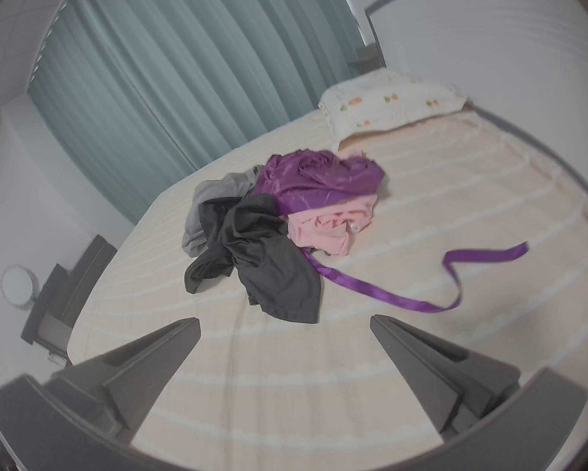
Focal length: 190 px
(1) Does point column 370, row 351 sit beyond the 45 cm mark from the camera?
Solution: no
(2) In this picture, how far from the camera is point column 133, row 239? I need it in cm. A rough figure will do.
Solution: 94
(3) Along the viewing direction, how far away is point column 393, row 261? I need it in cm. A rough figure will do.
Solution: 25
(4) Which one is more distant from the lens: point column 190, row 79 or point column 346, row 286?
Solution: point column 190, row 79
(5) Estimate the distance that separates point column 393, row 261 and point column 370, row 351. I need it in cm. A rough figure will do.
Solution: 12
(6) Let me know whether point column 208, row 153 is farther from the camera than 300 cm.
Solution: no
